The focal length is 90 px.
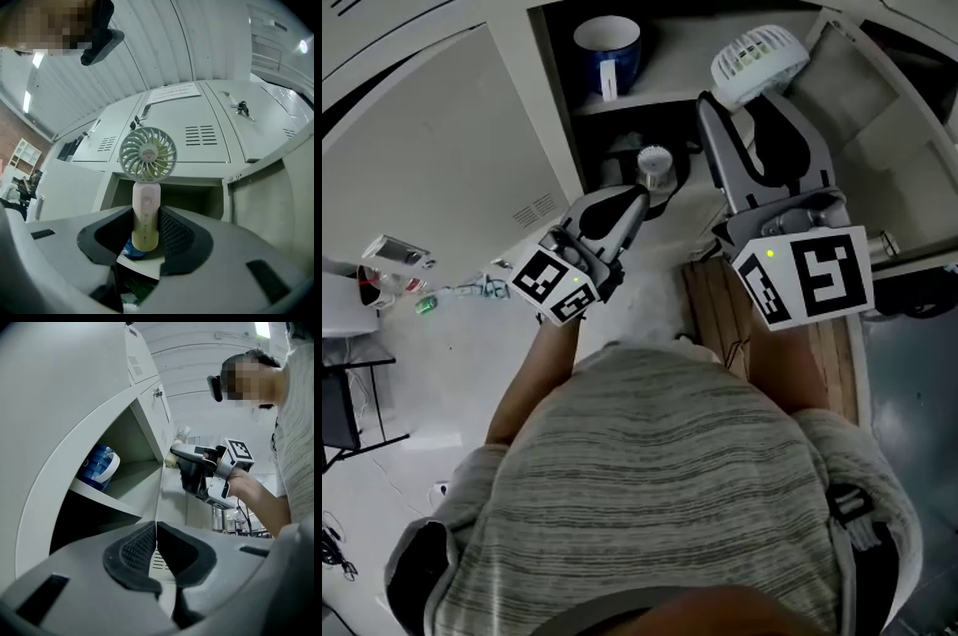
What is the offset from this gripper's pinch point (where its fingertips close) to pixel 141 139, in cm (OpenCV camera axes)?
(0.1, -7.6, 0.0)

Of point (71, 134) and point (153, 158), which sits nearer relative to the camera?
point (153, 158)

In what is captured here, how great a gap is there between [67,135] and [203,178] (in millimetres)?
3983

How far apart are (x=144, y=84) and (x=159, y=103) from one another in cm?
143.4

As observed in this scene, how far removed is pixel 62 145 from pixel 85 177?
4370mm

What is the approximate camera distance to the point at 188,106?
10.80 inches

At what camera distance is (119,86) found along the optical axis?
1347 millimetres

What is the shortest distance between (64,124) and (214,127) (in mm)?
4001

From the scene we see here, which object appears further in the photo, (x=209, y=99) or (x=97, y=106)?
(x=97, y=106)

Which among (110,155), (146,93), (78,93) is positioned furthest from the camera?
(78,93)

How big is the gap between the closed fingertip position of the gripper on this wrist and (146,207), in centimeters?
1.3

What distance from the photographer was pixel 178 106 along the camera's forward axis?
28.8cm

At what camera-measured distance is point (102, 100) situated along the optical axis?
1.593 m

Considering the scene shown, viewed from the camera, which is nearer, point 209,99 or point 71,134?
point 209,99

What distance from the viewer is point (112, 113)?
17.12 inches

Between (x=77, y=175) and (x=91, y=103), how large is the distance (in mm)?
2291

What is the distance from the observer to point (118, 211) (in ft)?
0.265

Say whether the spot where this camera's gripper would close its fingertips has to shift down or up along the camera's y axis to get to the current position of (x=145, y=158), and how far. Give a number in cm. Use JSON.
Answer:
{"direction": "up", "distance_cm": 5.4}

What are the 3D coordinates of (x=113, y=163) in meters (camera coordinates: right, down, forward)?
(-0.120, 0.018, 0.237)

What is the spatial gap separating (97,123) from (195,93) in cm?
48.6

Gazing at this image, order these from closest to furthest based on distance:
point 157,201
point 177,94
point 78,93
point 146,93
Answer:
point 157,201
point 177,94
point 146,93
point 78,93

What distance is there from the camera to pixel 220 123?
7.94 inches

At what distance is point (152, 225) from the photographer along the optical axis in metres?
0.092

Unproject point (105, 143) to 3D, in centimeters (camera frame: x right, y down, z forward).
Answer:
(-18.2, -4.8, 30.0)

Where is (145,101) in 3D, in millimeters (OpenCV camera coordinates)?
(-47, -253, 384)

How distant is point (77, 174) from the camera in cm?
21.9

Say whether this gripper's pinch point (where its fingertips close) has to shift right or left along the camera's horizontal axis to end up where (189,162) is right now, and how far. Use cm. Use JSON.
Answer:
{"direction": "right", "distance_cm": 8.2}
